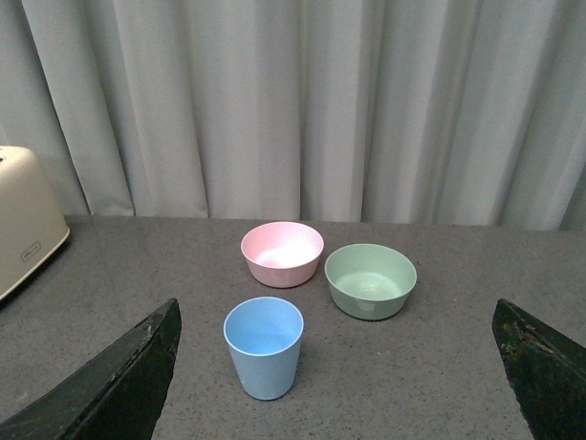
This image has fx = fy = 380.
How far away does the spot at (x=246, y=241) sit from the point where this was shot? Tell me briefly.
The camera is 572 mm from the spot at (x=246, y=241).
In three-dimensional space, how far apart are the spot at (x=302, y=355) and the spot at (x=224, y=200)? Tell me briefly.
Around 363 mm, point to point.
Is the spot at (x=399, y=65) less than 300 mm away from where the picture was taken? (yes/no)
no
